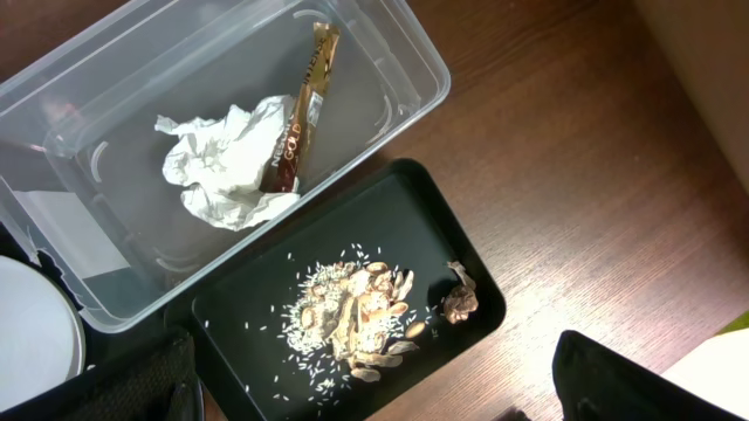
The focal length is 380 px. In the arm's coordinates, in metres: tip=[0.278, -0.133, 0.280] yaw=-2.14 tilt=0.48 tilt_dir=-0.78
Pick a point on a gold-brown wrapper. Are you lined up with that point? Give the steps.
Gold-brown wrapper: pixel (293, 147)
Going straight down, the gripper lands at: (341, 256)
Offset right in the image ≈ -0.044 m
Offset up in the image ≈ 0.100 m
Image right, in the arm's axes = (cos(yaw), sin(yaw)) = (cos(-2.14), sin(-2.14)) = (-0.539, -0.842)
Image up, in the arm's axes = (-sin(yaw), cos(yaw)) = (0.842, -0.539)
Move = offset right × image right + offset up × image up = -0.044 × (-0.539, -0.842) + 0.100 × (0.842, -0.539) = (0.108, -0.017) m
New position = tip + move = (0.278, -0.133) + (0.108, -0.017) = (0.386, -0.150) m
Distance to move = √(0.108² + (-0.017)²) = 0.109 m
Lined up (within 0.02 m)? 0.109 ≥ 0.02, so no
